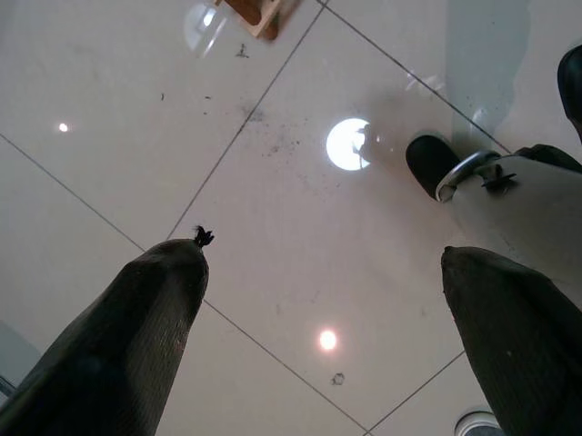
depth of point (175,116) (m):
0.717
the tiled floor seen at (273,182) observed depth (m):
0.704
which nearer point (253,172) vs point (482,167):
point (482,167)
